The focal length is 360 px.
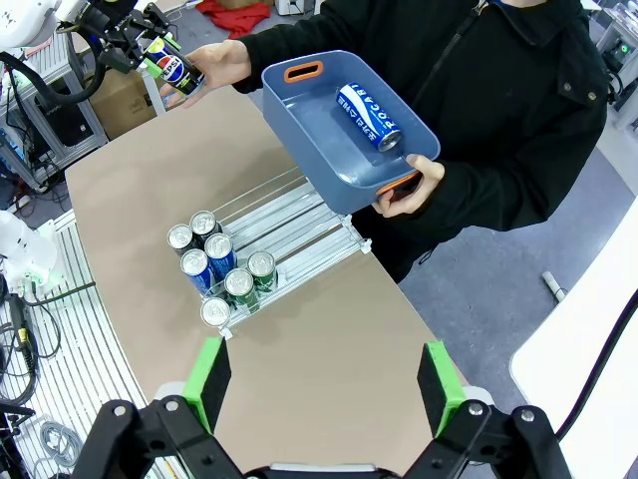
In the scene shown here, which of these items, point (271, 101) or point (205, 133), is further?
point (205, 133)

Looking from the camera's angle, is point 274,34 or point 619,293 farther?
point 619,293

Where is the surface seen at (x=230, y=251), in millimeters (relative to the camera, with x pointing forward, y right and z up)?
(651, -161, -4)

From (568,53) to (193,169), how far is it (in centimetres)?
87.2

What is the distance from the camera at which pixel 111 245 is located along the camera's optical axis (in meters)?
0.780

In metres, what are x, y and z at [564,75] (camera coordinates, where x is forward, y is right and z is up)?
(0.438, 0.407, 0.287)

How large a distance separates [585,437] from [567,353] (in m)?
0.243

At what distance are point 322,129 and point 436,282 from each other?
4.440 feet

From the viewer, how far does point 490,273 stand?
1812 mm

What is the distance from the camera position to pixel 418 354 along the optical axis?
2.383 feet

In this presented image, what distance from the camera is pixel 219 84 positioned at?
58.0cm

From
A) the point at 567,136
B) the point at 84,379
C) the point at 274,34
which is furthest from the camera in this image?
the point at 84,379

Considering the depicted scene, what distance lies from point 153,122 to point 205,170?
0.886 feet

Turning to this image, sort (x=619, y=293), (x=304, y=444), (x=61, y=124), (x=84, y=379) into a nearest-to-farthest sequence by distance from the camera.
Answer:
(x=304, y=444), (x=84, y=379), (x=619, y=293), (x=61, y=124)

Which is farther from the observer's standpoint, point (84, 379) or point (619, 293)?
point (619, 293)

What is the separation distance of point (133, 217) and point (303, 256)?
442mm

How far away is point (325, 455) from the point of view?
2.079 ft

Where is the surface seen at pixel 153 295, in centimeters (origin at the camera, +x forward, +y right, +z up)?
(74.1, -36.9, -10.3)

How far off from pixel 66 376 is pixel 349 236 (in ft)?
2.777

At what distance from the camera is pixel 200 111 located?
3.149 ft

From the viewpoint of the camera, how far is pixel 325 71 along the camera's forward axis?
61.8 cm

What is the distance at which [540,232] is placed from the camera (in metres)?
1.942

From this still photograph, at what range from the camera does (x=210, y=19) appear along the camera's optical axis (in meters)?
2.507
